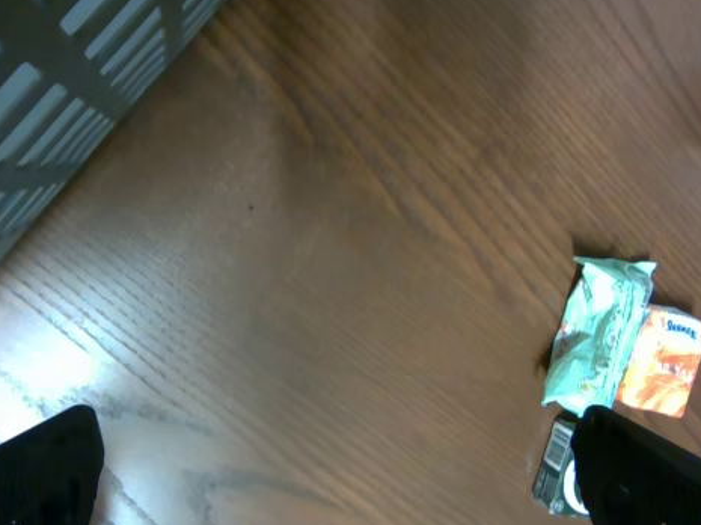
1. How far forward of the tool tip is the orange packet near <673, 335>, along the tool axis? A rough figure will do. Reply in plain English.
22 cm along the approach axis.
2. side-to-side offset of the orange packet near <673, 335> from fingertips
A rough figure will do. Reply in plain English.
Roughly 24 cm to the right.
3. Tell me the gap between the fingertips and the teal packet near <603, 319>. A rough figure will do. Reply in plain English.
Around 30 cm, I'd say.
